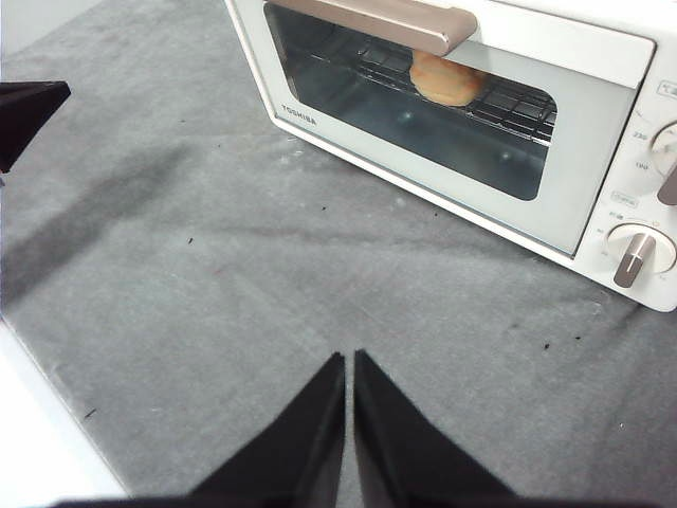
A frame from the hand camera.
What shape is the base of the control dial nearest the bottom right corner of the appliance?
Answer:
Round
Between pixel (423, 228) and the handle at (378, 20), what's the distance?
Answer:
7.6 in
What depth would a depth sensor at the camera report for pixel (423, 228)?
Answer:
15.8 in
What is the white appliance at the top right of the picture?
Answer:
It is a toaster oven.
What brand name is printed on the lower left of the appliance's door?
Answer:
Toshiba
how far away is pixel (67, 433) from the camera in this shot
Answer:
13.8 in
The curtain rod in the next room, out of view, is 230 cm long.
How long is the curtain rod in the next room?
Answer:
The curtain rod is 230 cm long.
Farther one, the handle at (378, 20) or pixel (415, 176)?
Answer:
Pixel (415, 176)
